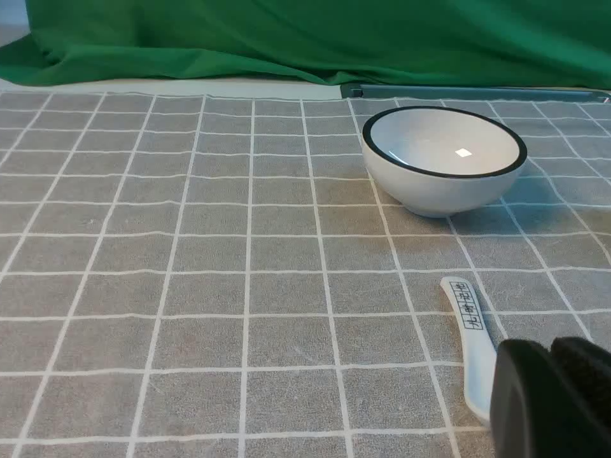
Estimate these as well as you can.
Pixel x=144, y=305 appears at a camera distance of 33.9 cm.
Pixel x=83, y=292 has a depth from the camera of 34.7 cm.
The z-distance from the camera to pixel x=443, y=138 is 45.3 cm.
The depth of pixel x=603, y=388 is 9.3 cm.
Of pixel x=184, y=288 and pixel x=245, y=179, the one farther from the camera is pixel x=245, y=179.
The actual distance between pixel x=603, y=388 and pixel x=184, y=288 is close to 28.7 cm.
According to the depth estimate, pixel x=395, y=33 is 61.2 cm from the camera.
